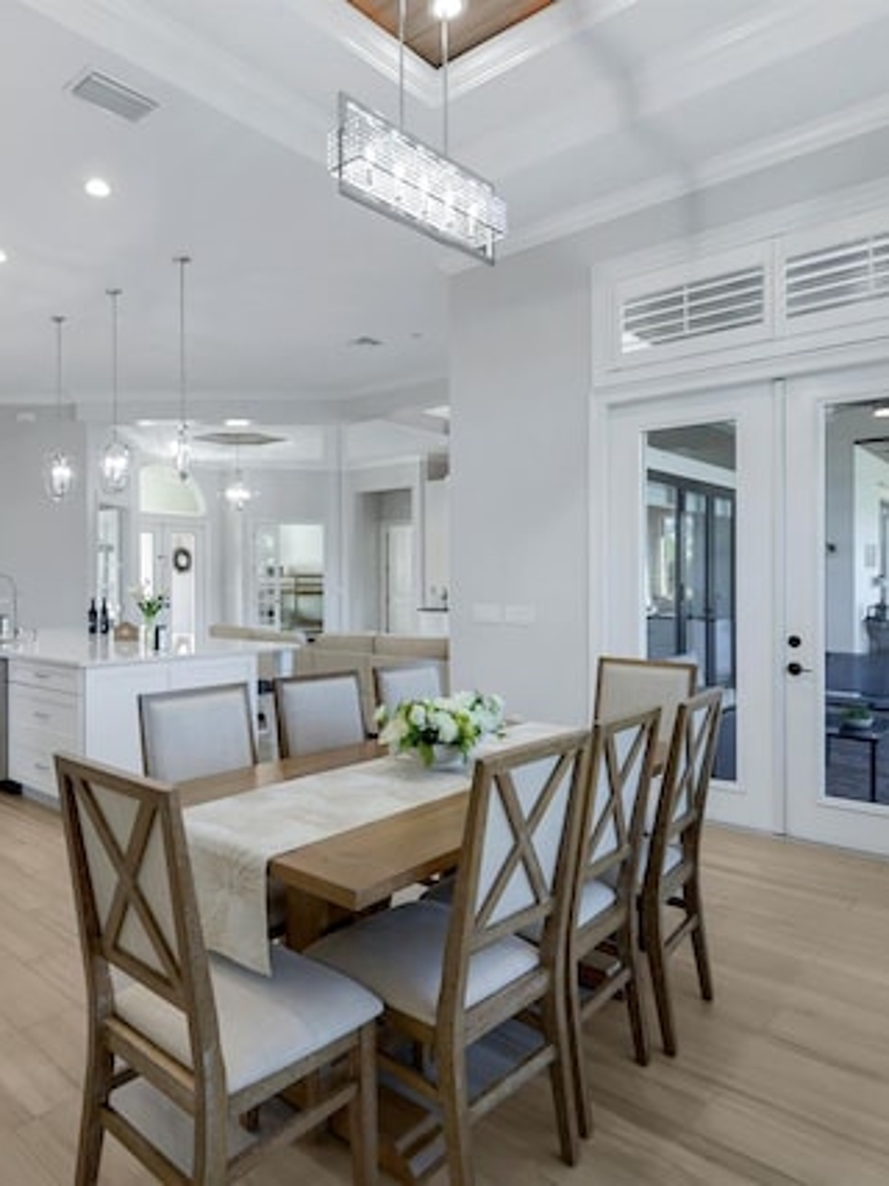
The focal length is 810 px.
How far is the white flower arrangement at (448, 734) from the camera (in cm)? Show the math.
Opposite edges: (378, 739), (505, 720)
Real span ~ 37.1 cm
Span in pixels = sqrt((505 - 378)**2 + (739 - 720)**2) = 128 px
Depth = focal length * real span / span in pixels = 810 * 37.1 / 128 = 234.8 cm
